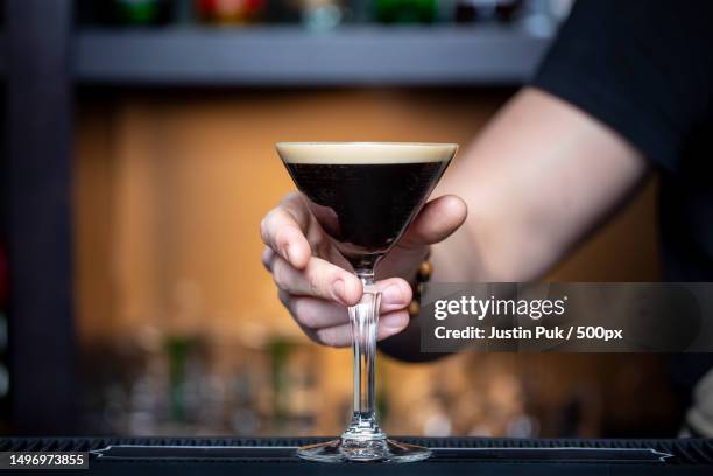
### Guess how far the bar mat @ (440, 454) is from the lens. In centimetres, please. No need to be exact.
About 85 centimetres

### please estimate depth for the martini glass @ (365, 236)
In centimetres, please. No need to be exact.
About 89 centimetres

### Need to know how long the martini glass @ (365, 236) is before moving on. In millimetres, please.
About 167 millimetres

